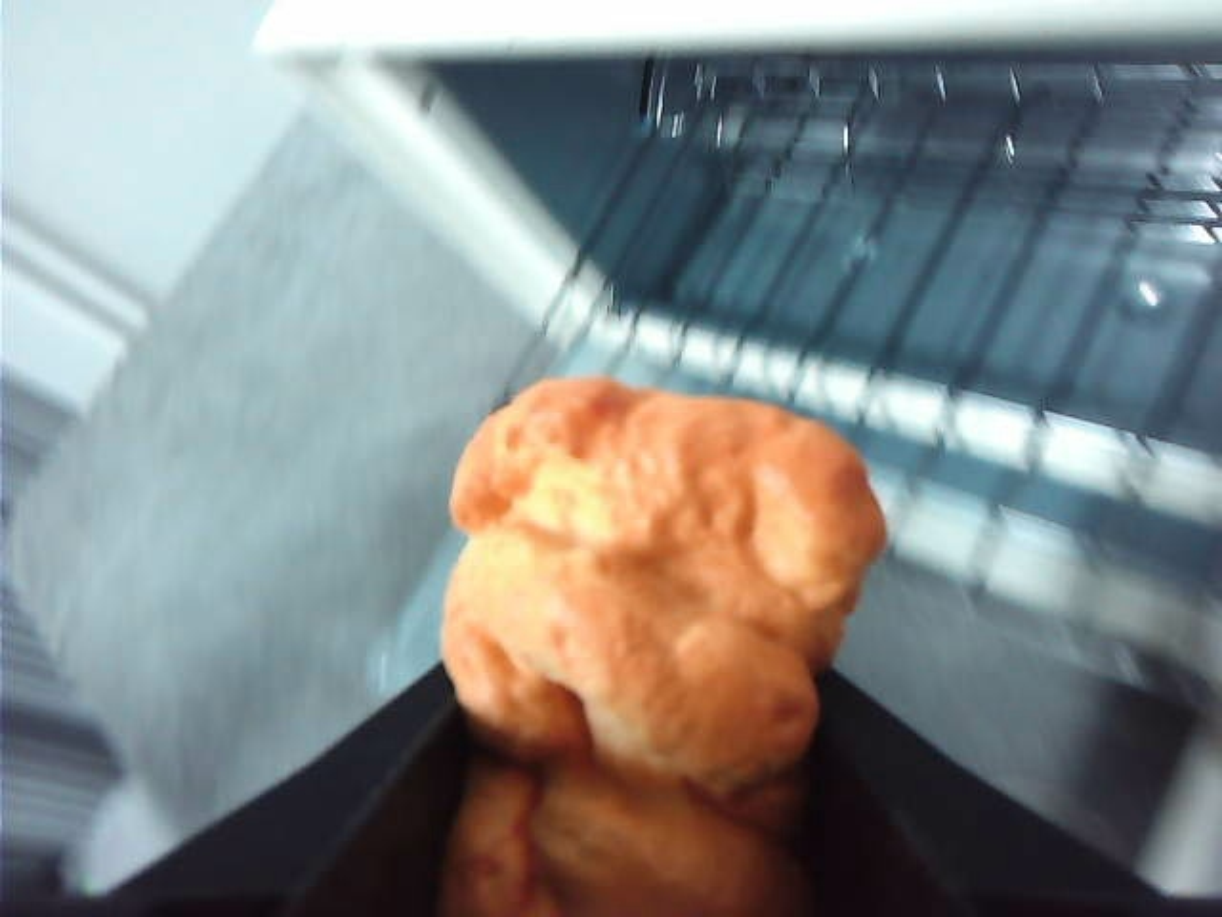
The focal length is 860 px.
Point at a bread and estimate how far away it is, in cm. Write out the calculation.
Pixel: (655, 583)
Endpoints: (443, 624), (811, 681)
Size in the image = √((811 - 443)² + (681 - 624)²) = 372 px
Actual size ≈ 4.1 cm
Distance from the camera = focal length × actual size / size in the image = 860 × 4.1 / 372 = 9.5 cm
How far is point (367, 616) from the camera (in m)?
0.43
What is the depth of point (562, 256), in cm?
34.1
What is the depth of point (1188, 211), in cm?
28.9
